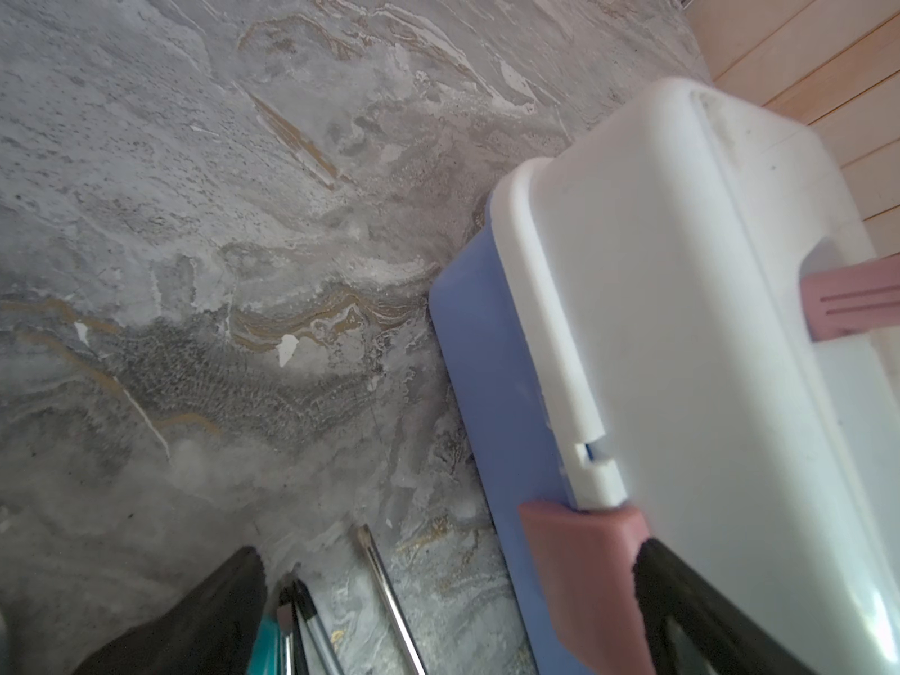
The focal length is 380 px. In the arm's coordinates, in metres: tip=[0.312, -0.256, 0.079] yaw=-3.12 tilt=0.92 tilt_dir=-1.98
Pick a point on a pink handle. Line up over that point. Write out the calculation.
Pink handle: pixel (877, 289)
Going straight down, the gripper lands at: (368, 542)
Error right in the picture ~ 0.102 m
Error up in the picture ~ 0.066 m
Picture right, in the arm's axes = (cos(yaw), sin(yaw)) = (cos(-3.12), sin(-3.12)) = (-1.000, -0.022)
Picture up, in the arm's axes = (-sin(yaw), cos(yaw)) = (0.022, -1.000)
Move = error right * picture right + error up * picture up = 0.102 * (-1.000, -0.022) + 0.066 * (0.022, -1.000) = (-0.101, -0.068) m
Goal = tip + move = (0.312, -0.256) + (-0.101, -0.068) = (0.211, -0.324) m
Distance to move = sqrt((-0.101)**2 + (-0.068)**2) = 0.122 m
Already lined up (within 0.02 m)? 0.122 >= 0.02, so no
